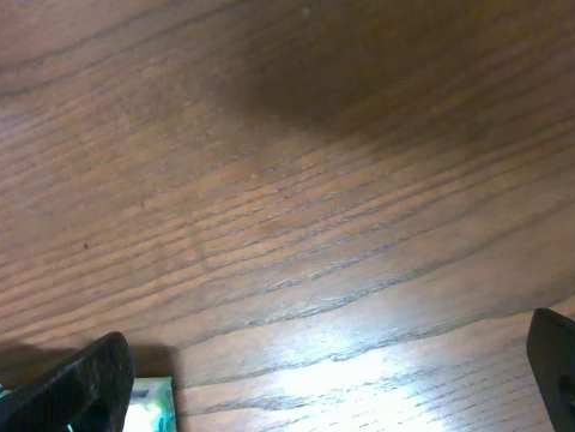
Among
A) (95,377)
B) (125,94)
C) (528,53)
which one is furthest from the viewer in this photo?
(125,94)

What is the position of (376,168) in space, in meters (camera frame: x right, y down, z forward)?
(0.042, -0.022, 0.179)

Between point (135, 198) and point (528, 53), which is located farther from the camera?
point (135, 198)

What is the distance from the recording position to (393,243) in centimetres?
18.0

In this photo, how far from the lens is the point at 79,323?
211mm

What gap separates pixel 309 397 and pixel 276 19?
0.183m

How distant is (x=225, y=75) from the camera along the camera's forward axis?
7.34 inches

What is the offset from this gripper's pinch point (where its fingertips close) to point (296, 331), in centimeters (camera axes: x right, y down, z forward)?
(-0.3, 2.3, 9.7)

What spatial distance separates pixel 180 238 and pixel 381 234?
9.9 cm

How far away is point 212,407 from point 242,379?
0.074ft

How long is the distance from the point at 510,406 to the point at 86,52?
0.268 meters

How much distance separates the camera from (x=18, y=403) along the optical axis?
6.8 cm

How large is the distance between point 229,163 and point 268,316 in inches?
3.03

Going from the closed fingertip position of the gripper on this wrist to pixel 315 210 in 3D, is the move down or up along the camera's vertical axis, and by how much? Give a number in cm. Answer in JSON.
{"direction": "up", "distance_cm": 3.7}

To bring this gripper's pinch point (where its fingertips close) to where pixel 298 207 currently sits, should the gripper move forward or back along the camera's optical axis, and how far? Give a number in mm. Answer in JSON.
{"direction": "forward", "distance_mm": 92}

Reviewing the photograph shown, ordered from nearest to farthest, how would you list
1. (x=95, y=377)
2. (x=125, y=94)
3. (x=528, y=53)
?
(x=95, y=377), (x=528, y=53), (x=125, y=94)

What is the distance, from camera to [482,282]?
0.175m

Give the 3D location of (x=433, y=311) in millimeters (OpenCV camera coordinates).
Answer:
(69, 45, 180)

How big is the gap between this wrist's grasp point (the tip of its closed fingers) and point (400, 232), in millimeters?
100

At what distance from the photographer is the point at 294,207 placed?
0.187m

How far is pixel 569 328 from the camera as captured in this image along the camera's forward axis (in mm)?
76

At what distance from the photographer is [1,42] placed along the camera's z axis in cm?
20.4

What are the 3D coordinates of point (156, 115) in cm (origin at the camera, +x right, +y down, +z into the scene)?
(-6.3, -4.9, 19.4)

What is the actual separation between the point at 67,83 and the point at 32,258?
0.092 m

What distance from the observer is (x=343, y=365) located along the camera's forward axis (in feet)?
0.622

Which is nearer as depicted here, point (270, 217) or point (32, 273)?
point (270, 217)
